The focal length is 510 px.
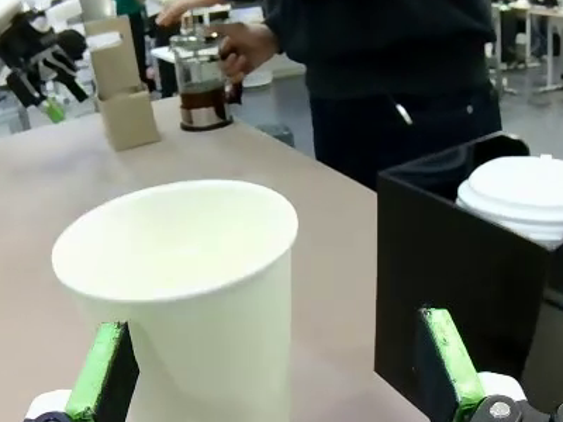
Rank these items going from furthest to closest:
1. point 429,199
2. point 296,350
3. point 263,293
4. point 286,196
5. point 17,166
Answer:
point 17,166
point 286,196
point 296,350
point 429,199
point 263,293

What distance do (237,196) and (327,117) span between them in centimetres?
56.9

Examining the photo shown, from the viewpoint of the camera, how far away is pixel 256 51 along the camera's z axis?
89.0 centimetres

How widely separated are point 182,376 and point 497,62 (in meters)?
5.379

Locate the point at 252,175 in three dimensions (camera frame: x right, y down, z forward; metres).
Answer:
(-0.037, -0.046, 0.662)

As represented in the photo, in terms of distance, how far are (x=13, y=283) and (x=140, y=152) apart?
391 mm

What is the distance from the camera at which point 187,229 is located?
0.668 ft

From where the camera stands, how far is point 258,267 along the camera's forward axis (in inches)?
5.90

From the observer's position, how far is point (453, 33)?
23.73 inches

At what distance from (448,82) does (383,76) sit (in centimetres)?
8.6

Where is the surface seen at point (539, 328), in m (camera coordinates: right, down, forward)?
(0.112, 0.051, 0.199)

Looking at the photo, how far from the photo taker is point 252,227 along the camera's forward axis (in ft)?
0.638

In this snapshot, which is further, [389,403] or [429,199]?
[389,403]

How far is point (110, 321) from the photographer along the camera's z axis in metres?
0.143

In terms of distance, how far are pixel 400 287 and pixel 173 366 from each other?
15.8cm

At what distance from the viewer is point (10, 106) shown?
224.1cm

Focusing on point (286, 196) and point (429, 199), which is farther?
point (286, 196)

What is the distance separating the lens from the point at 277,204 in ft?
0.610

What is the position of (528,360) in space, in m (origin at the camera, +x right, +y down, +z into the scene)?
(0.111, 0.067, 0.204)

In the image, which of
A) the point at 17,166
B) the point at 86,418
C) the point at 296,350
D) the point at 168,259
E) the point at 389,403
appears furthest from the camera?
the point at 17,166

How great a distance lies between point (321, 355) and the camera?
344mm

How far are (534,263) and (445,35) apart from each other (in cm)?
49.3

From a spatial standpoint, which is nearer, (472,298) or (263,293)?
(263,293)
